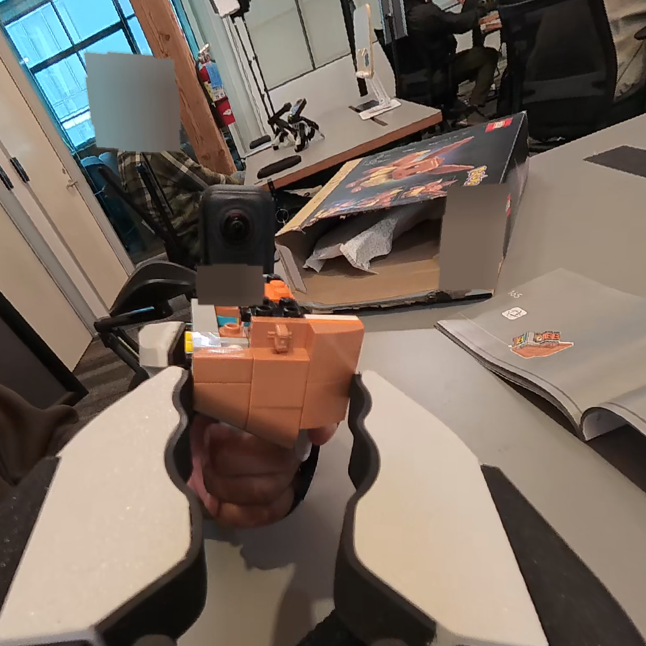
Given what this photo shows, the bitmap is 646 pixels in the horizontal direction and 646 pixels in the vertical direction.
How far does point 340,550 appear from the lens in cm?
7.2

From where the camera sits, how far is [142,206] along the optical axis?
1994mm

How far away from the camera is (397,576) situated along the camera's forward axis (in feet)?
0.21

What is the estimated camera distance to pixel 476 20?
3.67m

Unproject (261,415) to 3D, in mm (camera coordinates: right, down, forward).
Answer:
(-18, 28, 125)

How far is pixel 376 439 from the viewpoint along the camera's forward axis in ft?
0.32

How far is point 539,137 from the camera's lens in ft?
8.13

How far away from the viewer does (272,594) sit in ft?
0.83

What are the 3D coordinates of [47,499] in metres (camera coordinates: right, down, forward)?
(-0.049, 0.032, 0.072)

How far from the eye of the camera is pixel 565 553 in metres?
0.07

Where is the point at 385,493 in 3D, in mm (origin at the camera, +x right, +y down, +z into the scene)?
(11, 33, 82)

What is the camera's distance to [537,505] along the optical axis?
26.3 cm
